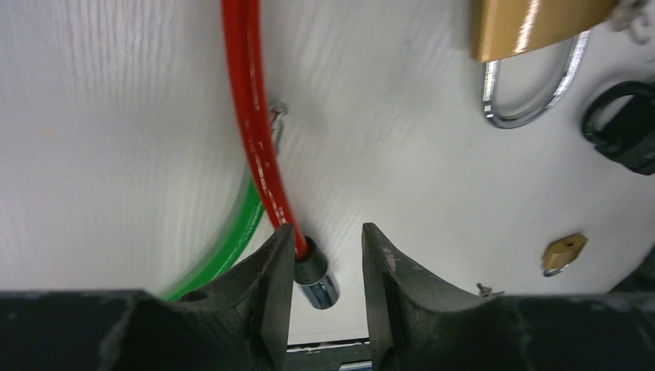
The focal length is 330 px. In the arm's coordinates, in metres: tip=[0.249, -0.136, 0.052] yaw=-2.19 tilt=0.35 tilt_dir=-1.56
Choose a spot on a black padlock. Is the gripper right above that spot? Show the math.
Black padlock: pixel (624, 141)
Where the gripper would land: (307, 175)
Gap right in the image ≈ 0.203 m
Gap up in the image ≈ -0.003 m
Image right, in the arm's axes = (cos(yaw), sin(yaw)) = (cos(-2.19), sin(-2.19)) = (-0.580, -0.814)
Image up, in the arm's axes = (-sin(yaw), cos(yaw)) = (0.814, -0.580)
Move = gap right · image right + gap up · image up = 0.203 · (-0.580, -0.814) + (-0.003) · (0.814, -0.580) = (-0.120, -0.164) m
New position = tip + move = (0.249, -0.136) + (-0.120, -0.164) = (0.129, -0.300) m
Distance to move = √((-0.120)² + (-0.164)²) = 0.203 m
Lined up (within 0.02 m)? 0.203 ≥ 0.02, so no
